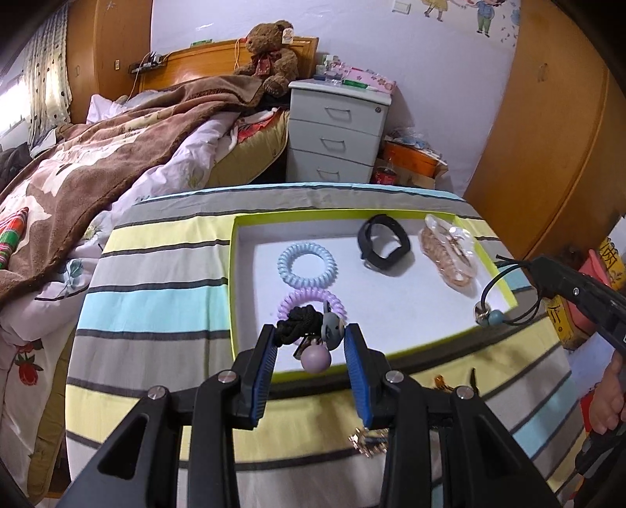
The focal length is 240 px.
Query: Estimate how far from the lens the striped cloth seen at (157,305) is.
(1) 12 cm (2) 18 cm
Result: (2) 18 cm
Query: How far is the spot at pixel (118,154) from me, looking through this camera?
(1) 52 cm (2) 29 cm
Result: (1) 52 cm
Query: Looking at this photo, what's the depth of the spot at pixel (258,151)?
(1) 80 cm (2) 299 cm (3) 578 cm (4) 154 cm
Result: (1) 80 cm
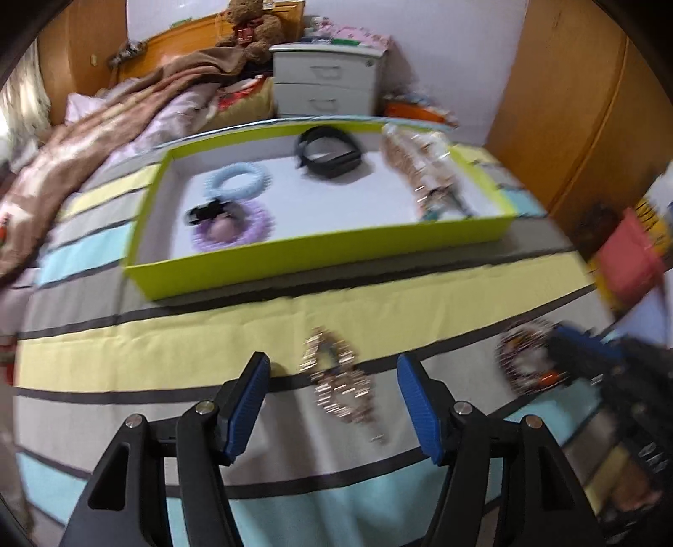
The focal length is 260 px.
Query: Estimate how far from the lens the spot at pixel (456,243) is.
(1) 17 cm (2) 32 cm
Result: (1) 17 cm
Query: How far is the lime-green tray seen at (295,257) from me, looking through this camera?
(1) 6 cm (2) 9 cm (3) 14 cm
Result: (3) 14 cm
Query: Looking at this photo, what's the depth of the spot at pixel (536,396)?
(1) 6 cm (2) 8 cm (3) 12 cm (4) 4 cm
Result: (3) 12 cm
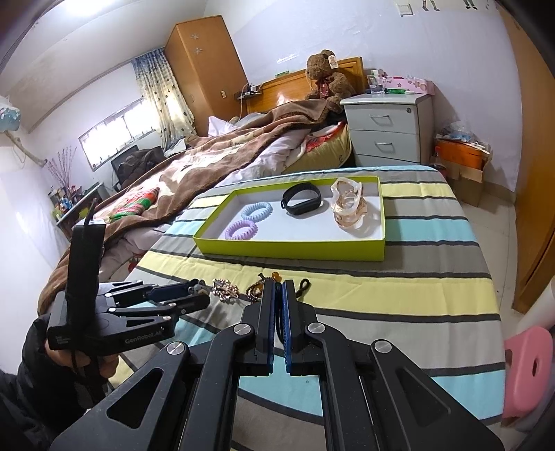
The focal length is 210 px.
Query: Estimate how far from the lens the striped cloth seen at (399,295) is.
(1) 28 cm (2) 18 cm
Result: (2) 18 cm
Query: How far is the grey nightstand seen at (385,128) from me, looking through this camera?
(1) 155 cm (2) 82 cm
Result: (2) 82 cm
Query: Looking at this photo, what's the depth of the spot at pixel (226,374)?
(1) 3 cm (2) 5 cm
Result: (2) 5 cm
